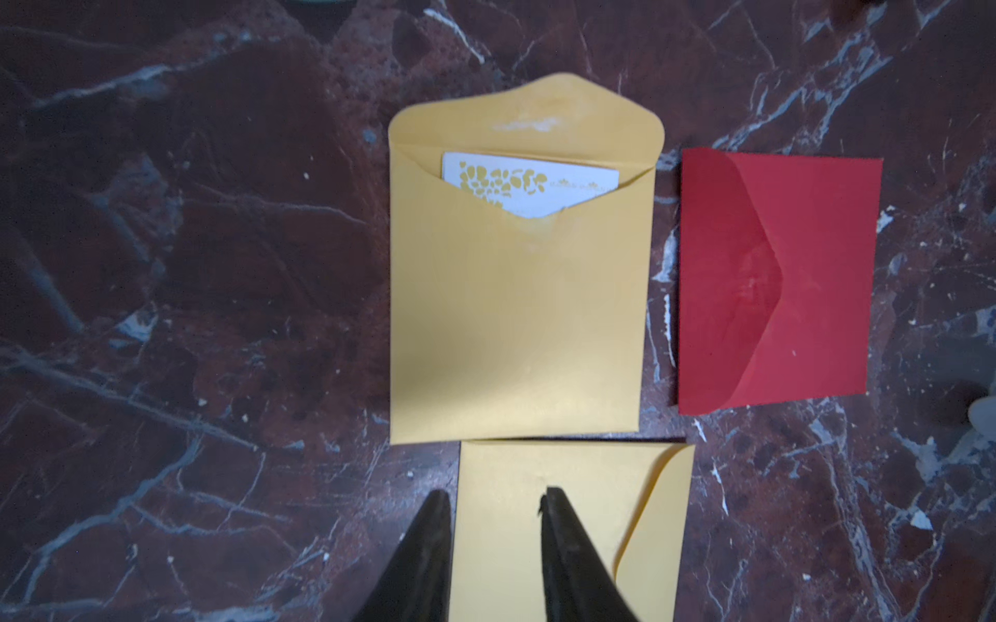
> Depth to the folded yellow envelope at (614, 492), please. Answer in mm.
around 161 mm
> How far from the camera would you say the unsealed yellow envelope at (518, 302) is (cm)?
around 14.6 cm
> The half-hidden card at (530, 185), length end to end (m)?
around 0.064 m
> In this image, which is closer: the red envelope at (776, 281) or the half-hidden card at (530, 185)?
the half-hidden card
